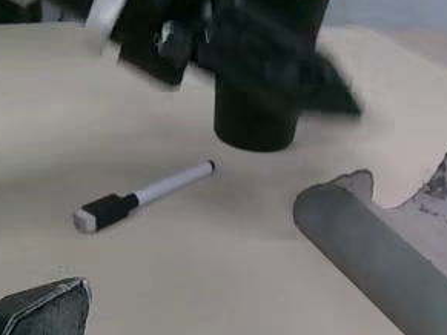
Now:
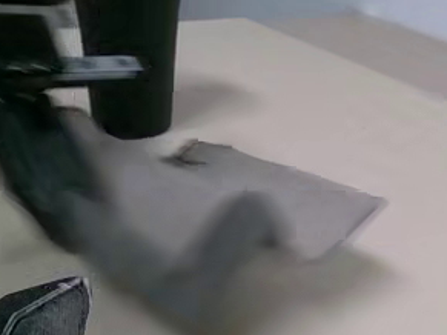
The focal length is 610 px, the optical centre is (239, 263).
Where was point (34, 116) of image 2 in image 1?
moved
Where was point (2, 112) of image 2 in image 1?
moved
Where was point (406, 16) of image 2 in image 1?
out of view
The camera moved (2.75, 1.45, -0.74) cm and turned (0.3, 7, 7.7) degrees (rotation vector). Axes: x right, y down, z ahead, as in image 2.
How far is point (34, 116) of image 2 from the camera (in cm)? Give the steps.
Match in image 1: it moved, so can't triangulate
Depth: about 24.9 cm
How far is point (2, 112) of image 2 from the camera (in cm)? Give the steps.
Match in image 1: it moved, so can't triangulate
Depth: about 24.4 cm
